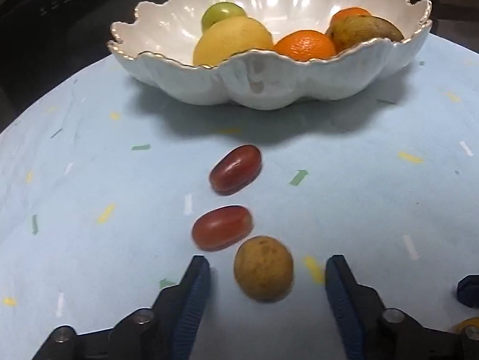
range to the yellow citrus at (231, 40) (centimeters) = 17.2
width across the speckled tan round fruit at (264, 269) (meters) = 0.024
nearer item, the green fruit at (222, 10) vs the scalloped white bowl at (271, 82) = scalloped white bowl
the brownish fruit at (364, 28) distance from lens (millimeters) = 155
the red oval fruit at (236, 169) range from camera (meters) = 0.154
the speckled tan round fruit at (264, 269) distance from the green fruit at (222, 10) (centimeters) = 24.0
